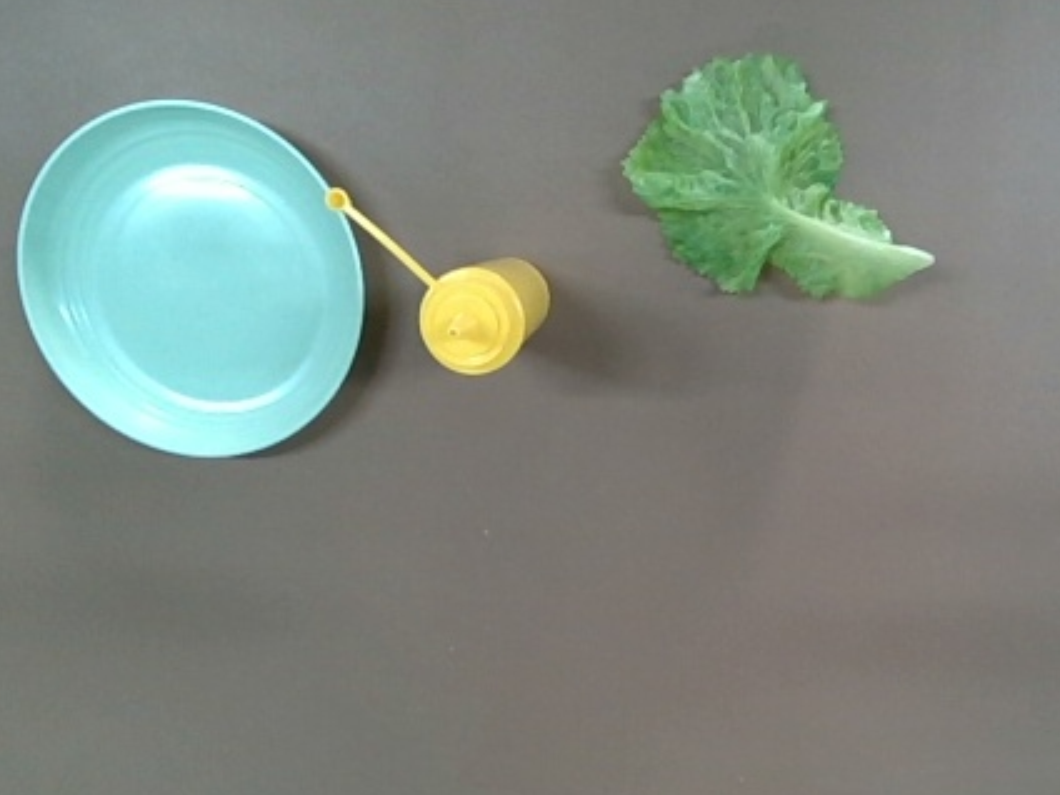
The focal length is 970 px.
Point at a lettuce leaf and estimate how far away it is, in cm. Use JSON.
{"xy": [733, 166], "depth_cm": 53.1}
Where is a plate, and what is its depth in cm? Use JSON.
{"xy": [188, 266], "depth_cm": 56.3}
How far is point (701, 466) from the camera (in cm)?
59.2
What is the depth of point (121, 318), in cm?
57.0
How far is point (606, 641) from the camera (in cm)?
62.3
